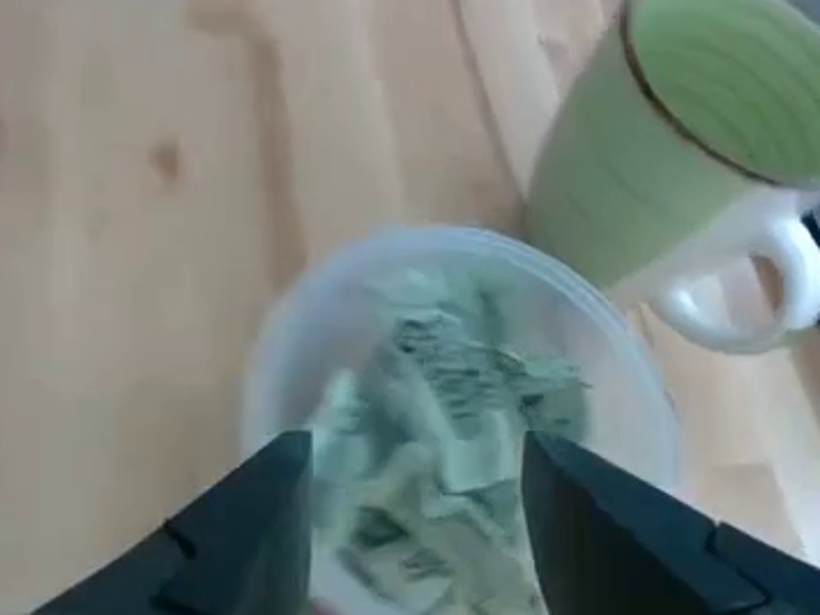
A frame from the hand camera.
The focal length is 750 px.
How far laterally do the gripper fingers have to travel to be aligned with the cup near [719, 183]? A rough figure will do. Right 4 inches
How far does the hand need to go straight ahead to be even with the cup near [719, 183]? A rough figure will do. About 5 inches
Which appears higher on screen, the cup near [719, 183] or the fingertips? The cup near [719, 183]
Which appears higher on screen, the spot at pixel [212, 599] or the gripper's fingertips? The gripper's fingertips
